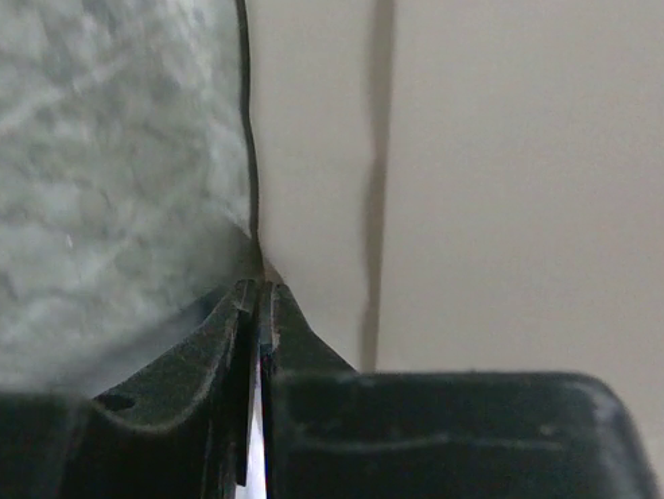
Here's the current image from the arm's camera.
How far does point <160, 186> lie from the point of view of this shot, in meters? 0.121 m
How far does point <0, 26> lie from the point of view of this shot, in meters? 0.082 m
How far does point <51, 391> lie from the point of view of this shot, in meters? 0.113 m
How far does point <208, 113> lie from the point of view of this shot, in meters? 0.126 m
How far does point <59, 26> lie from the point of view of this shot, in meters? 0.090 m
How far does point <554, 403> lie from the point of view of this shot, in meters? 0.036 m
